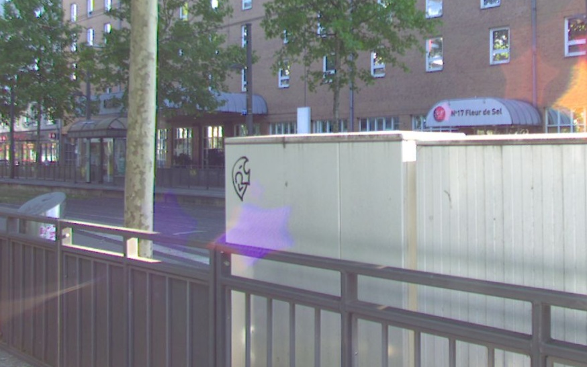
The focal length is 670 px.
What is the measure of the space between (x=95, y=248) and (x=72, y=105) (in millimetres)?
32039

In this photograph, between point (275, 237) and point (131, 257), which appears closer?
point (131, 257)

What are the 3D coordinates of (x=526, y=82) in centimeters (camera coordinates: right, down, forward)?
(1088, -458, 3030)

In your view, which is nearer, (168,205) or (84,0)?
(168,205)

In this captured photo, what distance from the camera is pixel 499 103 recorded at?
28.3 m

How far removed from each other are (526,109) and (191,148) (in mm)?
28466

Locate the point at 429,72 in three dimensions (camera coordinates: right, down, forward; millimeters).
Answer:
(7173, -5687, 34557)

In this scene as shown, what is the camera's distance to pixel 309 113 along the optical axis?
41095mm

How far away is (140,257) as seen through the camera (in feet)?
32.2

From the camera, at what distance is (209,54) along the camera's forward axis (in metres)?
29.7

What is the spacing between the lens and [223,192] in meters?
3.11

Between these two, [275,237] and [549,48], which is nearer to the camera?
[275,237]

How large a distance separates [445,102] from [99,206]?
15635 millimetres

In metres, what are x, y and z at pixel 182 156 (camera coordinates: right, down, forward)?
(-8.42, -2.02, 52.04)

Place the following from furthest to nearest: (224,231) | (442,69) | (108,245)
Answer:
(442,69)
(224,231)
(108,245)

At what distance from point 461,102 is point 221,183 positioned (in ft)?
92.1

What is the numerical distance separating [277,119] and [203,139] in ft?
28.7

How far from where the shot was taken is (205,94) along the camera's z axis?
96.0 feet

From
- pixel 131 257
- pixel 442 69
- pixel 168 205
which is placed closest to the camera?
pixel 131 257

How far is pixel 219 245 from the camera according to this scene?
12481mm

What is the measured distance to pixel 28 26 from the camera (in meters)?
39.4

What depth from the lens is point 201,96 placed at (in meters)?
29.6

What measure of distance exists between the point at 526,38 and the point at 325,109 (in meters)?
13.5
